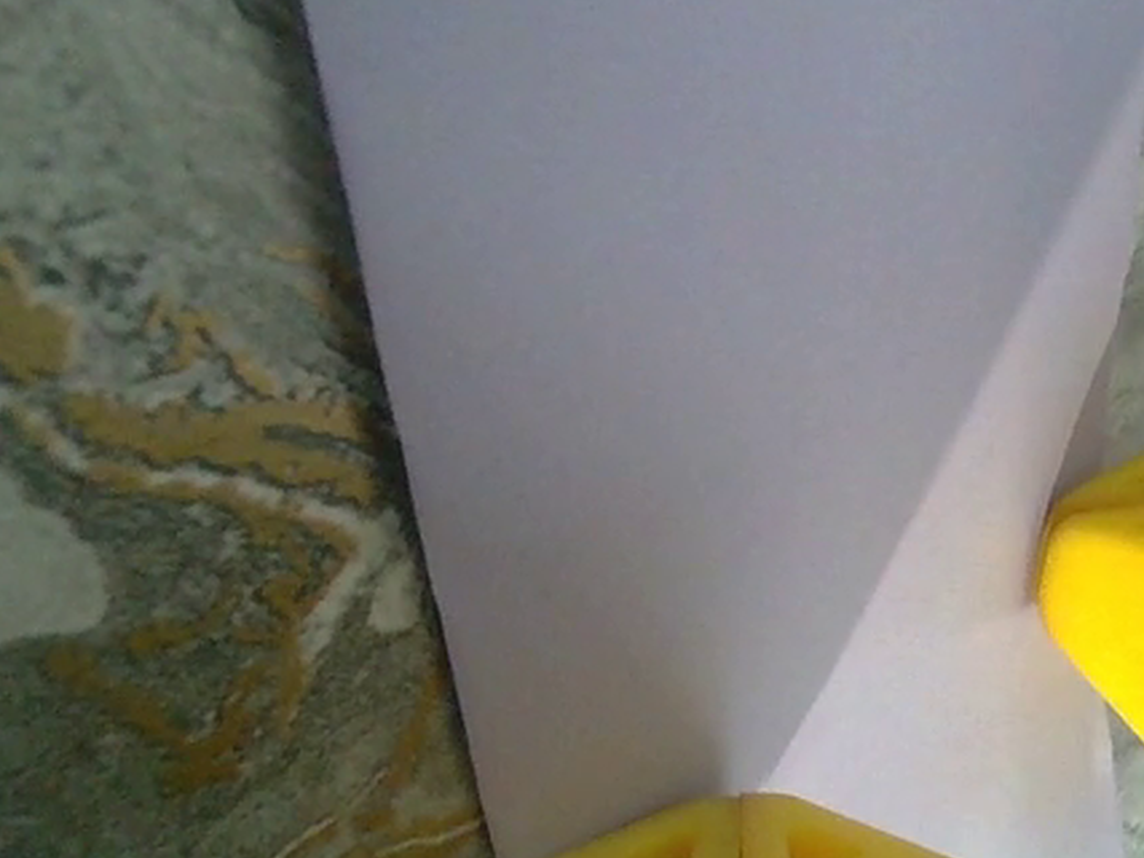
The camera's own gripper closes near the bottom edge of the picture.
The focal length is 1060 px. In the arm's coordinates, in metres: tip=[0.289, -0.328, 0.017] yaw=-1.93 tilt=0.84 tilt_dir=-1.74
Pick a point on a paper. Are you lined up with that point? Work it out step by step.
Paper: pixel (732, 119)
Spot straight below the gripper: (715, 842)
Gap right in the picture ≈ 0.000 m
Gap up in the picture ≈ 0.062 m
Picture right, in the arm's axes = (cos(yaw), sin(yaw)) = (cos(-1.93), sin(-1.93)) = (-0.352, -0.936)
Picture up, in the arm's axes = (-sin(yaw), cos(yaw)) = (0.936, -0.352)
Move = gap right * picture right + gap up * picture up = 0.000 * (-0.352, -0.936) + 0.062 * (0.936, -0.352) = (0.058, -0.022) m
New position = tip + move = (0.289, -0.328) + (0.058, -0.022) = (0.347, -0.350) m
Length of the move = sqrt(0.058^2 + (-0.022)^2) = 0.062 m
Lined up (within 0.02 m)? 0.062 >= 0.02, so no
